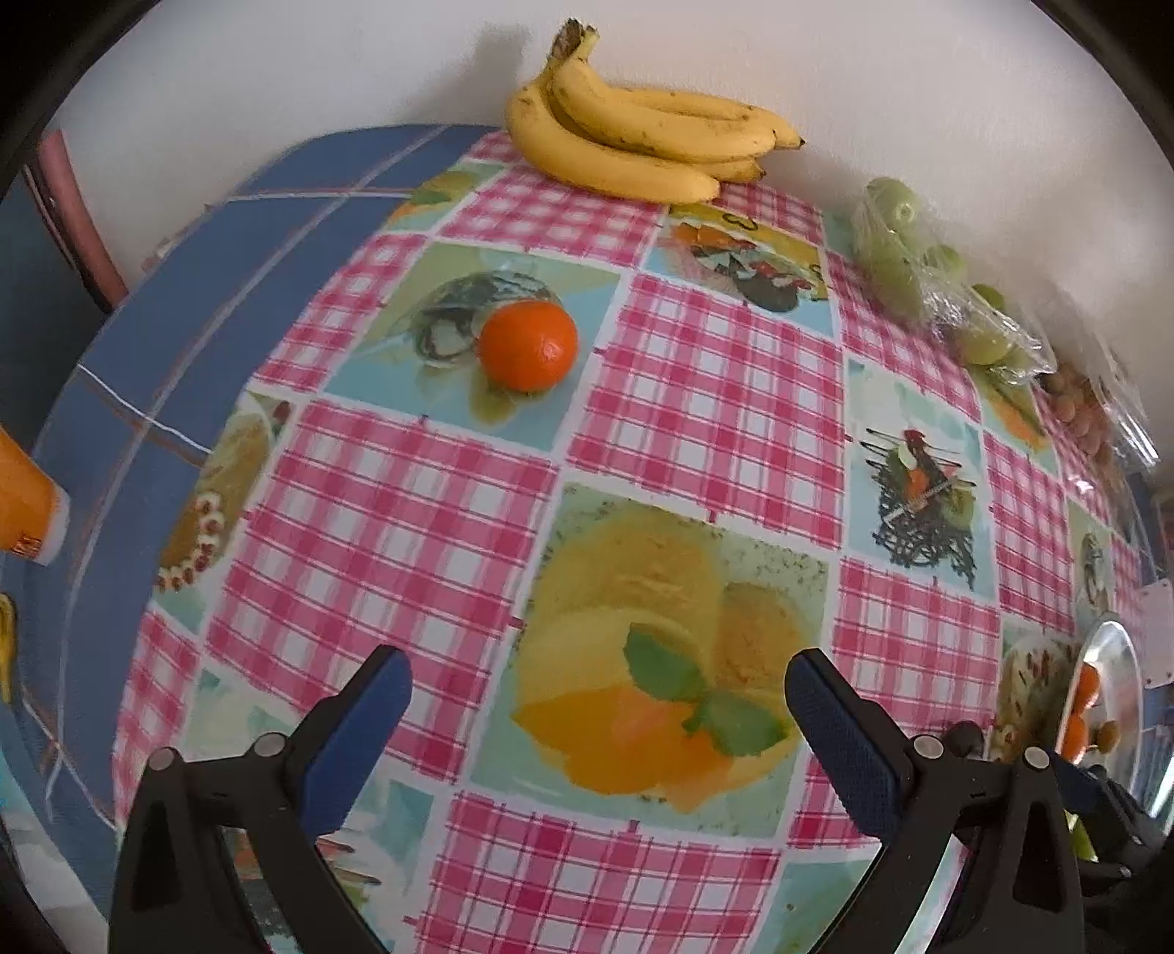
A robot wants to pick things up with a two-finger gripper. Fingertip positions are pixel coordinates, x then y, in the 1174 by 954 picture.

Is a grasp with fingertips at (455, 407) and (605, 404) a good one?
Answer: No

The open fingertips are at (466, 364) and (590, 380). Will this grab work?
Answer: Yes

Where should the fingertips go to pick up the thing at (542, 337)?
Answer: [[458, 368], [599, 361]]

